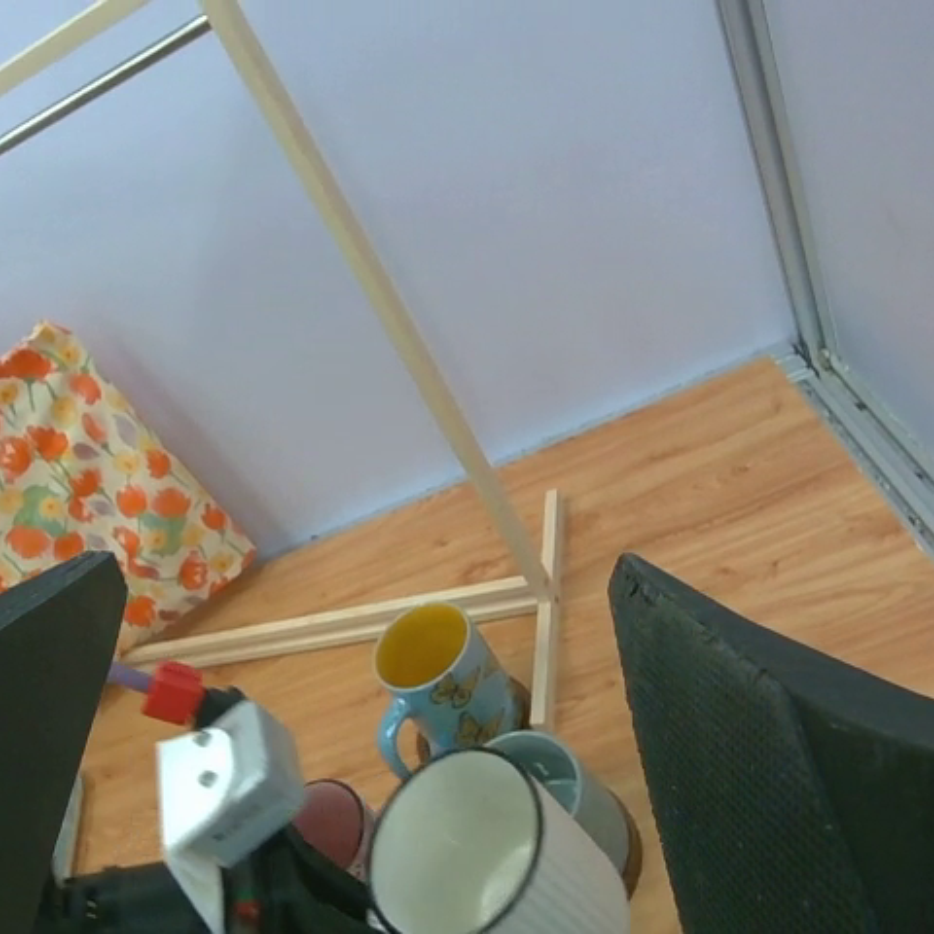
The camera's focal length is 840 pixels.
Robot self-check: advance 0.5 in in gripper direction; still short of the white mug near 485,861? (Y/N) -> Y
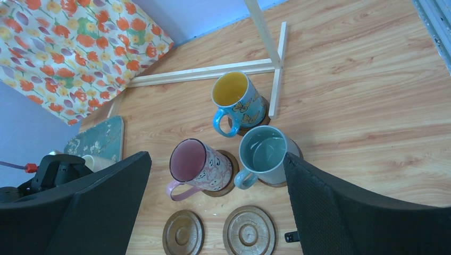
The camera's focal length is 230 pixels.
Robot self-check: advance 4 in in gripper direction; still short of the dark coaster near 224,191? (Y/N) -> Y
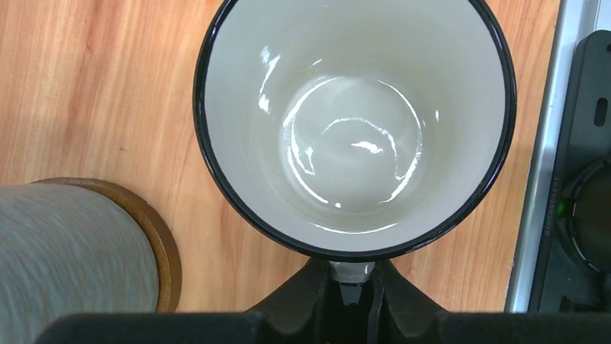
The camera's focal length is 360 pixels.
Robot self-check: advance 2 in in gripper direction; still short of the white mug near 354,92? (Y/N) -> N
